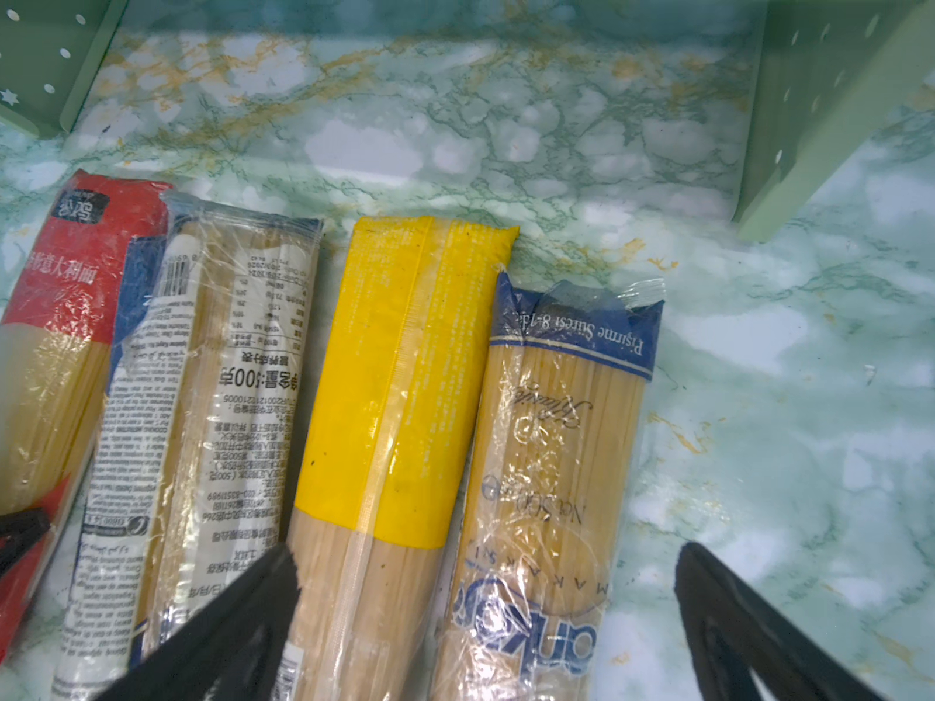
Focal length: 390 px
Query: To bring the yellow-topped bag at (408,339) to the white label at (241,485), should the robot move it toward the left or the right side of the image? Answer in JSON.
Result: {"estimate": "left"}
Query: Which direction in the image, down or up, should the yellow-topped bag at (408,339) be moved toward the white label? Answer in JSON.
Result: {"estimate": "down"}
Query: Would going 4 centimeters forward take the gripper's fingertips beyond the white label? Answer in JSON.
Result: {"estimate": false}
